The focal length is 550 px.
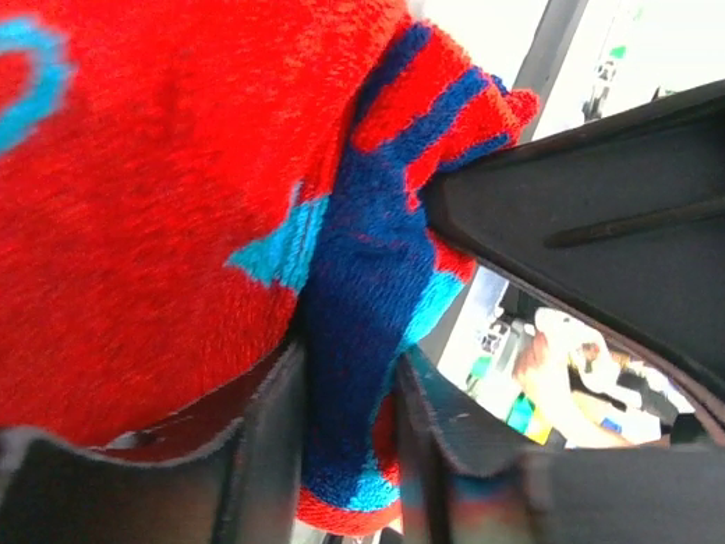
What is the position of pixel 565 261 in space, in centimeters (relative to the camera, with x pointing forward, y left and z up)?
(12.5, -4.7, 0.2)

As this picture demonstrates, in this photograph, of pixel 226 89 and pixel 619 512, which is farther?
pixel 226 89

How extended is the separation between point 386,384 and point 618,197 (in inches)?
2.67

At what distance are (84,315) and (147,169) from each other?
0.024 meters

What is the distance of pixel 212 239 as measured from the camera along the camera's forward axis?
0.097 metres

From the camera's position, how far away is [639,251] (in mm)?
121

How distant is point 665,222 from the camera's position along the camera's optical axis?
0.384 ft

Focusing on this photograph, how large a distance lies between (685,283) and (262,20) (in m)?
0.102

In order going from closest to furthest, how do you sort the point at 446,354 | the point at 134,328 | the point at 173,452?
the point at 173,452 → the point at 134,328 → the point at 446,354

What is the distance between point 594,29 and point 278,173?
0.502 meters

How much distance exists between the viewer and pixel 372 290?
0.123 m

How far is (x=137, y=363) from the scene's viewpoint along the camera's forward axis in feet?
0.318

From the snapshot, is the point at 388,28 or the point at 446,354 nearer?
the point at 388,28

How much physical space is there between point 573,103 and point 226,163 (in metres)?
0.600

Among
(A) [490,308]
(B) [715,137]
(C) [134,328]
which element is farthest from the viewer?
(A) [490,308]

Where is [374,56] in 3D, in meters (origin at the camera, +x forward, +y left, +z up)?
(0.105, -0.002, 0.041)

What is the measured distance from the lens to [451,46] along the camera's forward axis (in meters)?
0.112

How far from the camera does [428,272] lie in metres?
0.125

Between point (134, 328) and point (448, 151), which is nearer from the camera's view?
point (134, 328)

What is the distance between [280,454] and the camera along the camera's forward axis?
113mm

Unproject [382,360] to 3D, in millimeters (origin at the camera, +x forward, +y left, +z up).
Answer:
(124, -5, -20)

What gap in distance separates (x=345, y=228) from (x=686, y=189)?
7.6 cm

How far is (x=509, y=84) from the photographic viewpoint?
0.938 feet
